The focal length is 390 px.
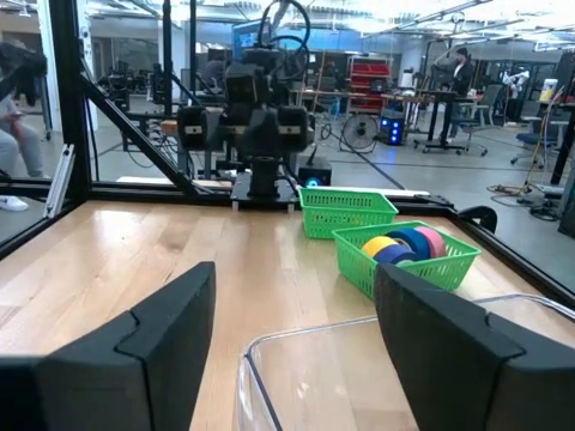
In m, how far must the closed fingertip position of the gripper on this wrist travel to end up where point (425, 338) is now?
0.038

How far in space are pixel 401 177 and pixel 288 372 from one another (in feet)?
11.828

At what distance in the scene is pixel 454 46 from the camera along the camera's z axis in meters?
4.611

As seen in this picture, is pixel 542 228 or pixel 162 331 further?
pixel 542 228

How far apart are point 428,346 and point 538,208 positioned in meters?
4.144

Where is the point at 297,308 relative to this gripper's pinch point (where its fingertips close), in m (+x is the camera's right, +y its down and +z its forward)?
(0.008, 0.086, 0.332)

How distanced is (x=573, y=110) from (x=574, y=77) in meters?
0.357

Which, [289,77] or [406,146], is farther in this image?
[406,146]

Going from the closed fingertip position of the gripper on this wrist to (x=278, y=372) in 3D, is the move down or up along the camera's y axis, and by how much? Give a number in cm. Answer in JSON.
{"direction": "down", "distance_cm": 12.1}

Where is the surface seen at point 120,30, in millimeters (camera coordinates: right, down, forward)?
(-1667, -1846, 3747)

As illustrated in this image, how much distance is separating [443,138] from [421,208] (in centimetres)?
447.4

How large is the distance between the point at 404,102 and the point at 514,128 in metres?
1.453

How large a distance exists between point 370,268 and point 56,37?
621mm

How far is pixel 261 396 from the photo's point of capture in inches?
12.24

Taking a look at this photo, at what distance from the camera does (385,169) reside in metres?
4.017

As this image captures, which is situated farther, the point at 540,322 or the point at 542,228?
the point at 542,228

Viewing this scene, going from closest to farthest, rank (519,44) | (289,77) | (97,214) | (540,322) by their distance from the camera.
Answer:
(540,322) → (289,77) → (97,214) → (519,44)

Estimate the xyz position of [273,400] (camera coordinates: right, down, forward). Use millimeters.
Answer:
(-11, 149, 312)

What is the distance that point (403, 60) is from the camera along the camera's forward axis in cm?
462.6

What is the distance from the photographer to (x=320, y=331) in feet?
1.329

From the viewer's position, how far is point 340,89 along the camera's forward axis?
437.1 centimetres

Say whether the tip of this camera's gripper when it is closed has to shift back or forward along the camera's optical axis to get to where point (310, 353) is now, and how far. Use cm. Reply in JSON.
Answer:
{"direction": "forward", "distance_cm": 26.1}

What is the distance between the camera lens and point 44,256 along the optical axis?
1.668 feet

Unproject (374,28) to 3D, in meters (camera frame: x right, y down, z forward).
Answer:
(0.977, -2.122, 4.446)

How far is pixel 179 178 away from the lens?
29.40 inches

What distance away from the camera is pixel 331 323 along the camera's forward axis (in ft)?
1.365

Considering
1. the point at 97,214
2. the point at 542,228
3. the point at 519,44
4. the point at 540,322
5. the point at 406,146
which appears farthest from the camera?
the point at 406,146
